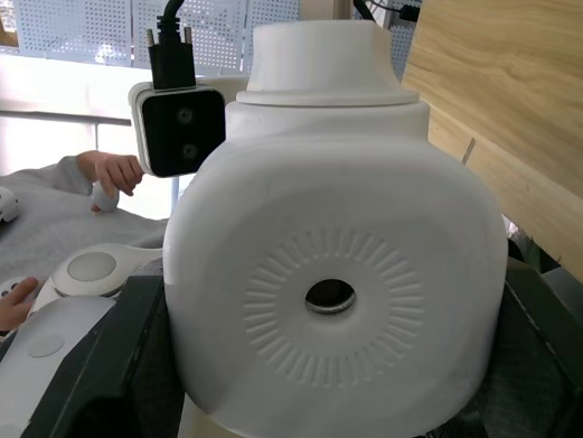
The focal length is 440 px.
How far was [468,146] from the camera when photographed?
0.507 m

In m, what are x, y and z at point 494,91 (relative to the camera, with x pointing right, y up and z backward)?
(0.216, 0.136, -0.464)

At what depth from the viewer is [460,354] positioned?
7.6 centimetres

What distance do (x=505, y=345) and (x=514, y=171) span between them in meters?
0.403

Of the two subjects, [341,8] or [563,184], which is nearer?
[341,8]

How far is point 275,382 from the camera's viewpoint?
7.7cm

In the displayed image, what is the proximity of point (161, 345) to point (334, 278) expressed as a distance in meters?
0.031

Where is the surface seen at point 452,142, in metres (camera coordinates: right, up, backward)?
(0.200, 0.094, -0.543)

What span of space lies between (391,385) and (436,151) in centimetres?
4.2

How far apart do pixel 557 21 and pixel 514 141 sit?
0.110 meters

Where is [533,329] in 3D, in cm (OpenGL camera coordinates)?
(3.6, -1.7, -6.6)

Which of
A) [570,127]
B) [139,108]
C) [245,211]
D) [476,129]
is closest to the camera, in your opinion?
[245,211]

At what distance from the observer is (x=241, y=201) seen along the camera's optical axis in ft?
0.219

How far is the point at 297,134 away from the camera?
0.229 ft

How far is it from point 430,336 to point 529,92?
415 mm

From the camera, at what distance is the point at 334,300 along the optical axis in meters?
0.078

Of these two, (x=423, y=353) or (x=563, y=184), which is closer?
(x=423, y=353)

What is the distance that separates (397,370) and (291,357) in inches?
0.74

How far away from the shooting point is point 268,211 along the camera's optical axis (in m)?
0.067

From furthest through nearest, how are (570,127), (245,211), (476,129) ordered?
(476,129) → (570,127) → (245,211)

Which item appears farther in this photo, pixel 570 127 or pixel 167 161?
pixel 570 127

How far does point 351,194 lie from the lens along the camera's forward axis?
0.066 metres

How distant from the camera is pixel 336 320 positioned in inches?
3.00
